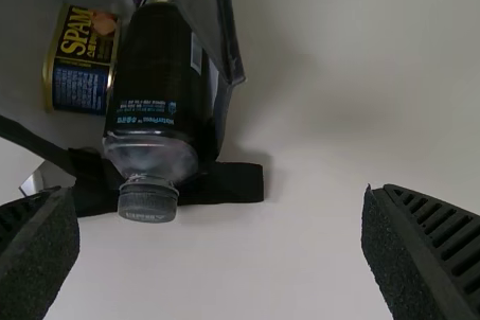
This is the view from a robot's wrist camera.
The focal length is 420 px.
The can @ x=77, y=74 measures 0.048 metres across.
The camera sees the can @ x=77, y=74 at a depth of 0.310 metres.
